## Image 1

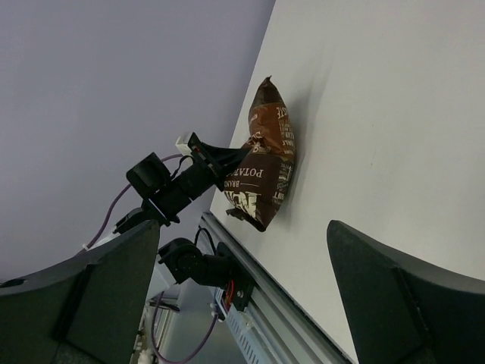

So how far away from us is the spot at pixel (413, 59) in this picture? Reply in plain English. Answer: That's 34.7cm.
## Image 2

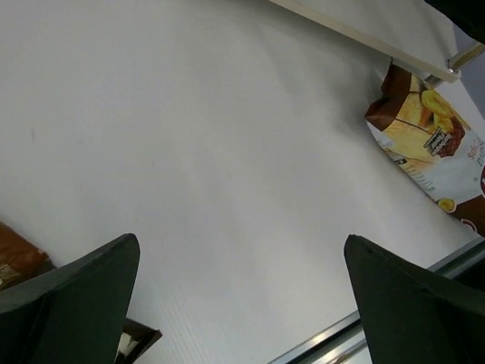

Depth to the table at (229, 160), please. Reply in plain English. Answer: Looks like 44.9cm.
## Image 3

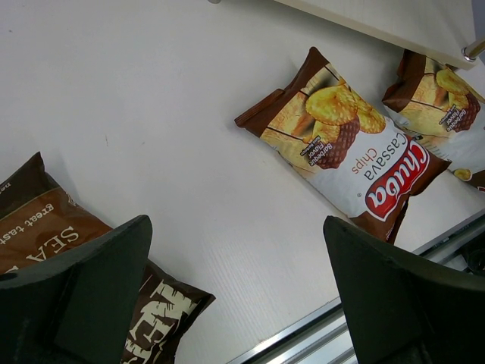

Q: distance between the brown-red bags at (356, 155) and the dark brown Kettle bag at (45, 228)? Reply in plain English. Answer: My estimate is 37.1cm.
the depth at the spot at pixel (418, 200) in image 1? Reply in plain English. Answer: Depth: 29.9cm.
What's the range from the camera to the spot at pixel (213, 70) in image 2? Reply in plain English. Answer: Maybe 49.6cm.
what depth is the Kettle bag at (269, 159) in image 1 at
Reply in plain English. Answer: That's 49.1cm.
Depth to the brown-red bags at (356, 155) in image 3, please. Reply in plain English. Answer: 39.0cm, roughly.
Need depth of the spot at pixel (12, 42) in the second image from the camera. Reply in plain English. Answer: Depth: 40.9cm.
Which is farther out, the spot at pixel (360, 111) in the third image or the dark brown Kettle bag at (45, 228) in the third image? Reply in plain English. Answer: The more distant is the spot at pixel (360, 111) in the third image.
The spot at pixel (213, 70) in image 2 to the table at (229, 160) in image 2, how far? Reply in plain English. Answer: Looks like 13.7cm.
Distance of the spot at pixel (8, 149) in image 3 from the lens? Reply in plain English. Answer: The camera is 36.0cm from the spot at pixel (8, 149) in image 3.
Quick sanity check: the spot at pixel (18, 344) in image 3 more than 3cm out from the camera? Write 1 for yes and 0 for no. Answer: 1
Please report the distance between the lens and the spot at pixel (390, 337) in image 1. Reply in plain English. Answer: Roughly 8.6cm from the viewpoint.
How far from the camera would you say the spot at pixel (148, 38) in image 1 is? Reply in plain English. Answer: 75.9cm or so.
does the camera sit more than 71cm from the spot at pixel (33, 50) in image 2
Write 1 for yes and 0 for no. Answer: 0
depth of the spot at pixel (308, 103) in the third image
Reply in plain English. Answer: I'd estimate 39.4cm.
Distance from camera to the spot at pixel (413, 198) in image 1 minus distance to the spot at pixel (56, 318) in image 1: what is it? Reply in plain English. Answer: By about 23.7cm.
